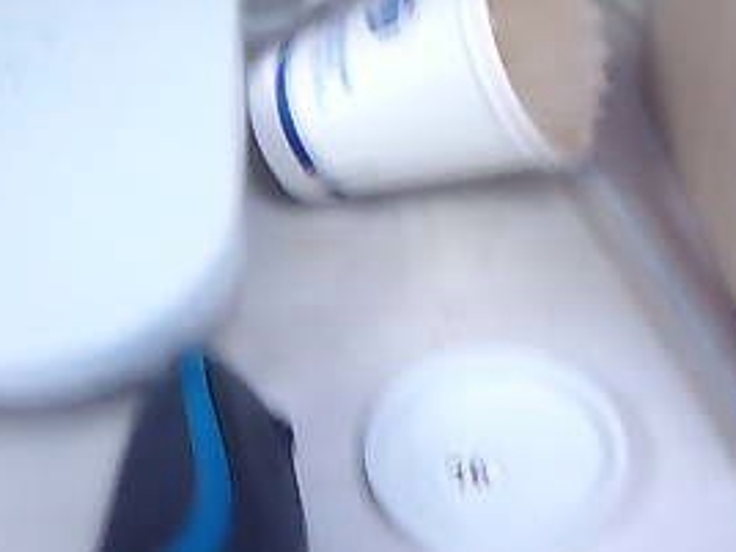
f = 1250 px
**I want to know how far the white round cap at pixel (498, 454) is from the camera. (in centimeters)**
35.0

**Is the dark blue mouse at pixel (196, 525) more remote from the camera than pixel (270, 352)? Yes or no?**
No

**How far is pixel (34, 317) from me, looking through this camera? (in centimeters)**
32.4

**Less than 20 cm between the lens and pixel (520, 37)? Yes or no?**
No

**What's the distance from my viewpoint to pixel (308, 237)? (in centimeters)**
42.0

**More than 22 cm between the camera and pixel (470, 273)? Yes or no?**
Yes

